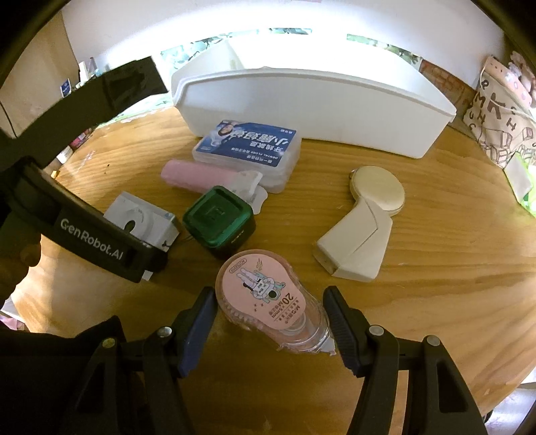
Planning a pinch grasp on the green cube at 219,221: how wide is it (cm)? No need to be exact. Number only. 4
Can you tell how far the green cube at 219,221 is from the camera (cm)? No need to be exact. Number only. 12
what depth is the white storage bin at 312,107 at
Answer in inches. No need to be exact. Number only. 7
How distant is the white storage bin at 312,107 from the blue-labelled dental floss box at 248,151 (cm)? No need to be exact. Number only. 8
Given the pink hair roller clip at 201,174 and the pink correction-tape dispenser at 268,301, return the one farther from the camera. pink hair roller clip
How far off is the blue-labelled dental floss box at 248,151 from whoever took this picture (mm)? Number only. 160
